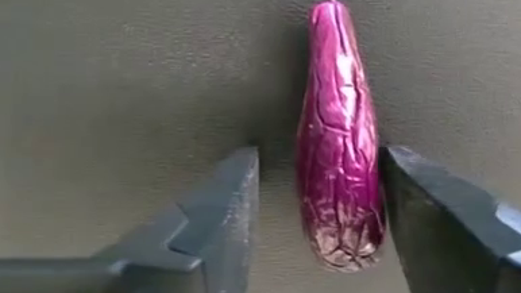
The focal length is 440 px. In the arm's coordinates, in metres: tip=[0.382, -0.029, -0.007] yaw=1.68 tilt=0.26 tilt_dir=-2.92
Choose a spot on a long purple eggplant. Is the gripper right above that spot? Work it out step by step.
Long purple eggplant: at (338, 139)
Going straight down, the gripper lands at: (333, 171)
Offset right in the image ≈ -0.001 m
Offset up in the image ≈ 0.012 m
Image right, in the arm's axes = (cos(yaw), sin(yaw)) = (cos(1.68), sin(1.68)) = (-0.109, 0.994)
Image up, in the arm's axes = (-sin(yaw), cos(yaw)) = (-0.994, -0.109)
Move = offset right × image right + offset up × image up = -0.001 × (-0.109, 0.994) + 0.012 × (-0.994, -0.109) = (-0.012, -0.002) m
New position = tip + move = (0.382, -0.029) + (-0.012, -0.002) = (0.370, -0.031) m
Length of the move = √((-0.012)² + (-0.002)²) = 0.012 m
Lined up (within 0.02 m)? 0.012 < 0.02, so yes
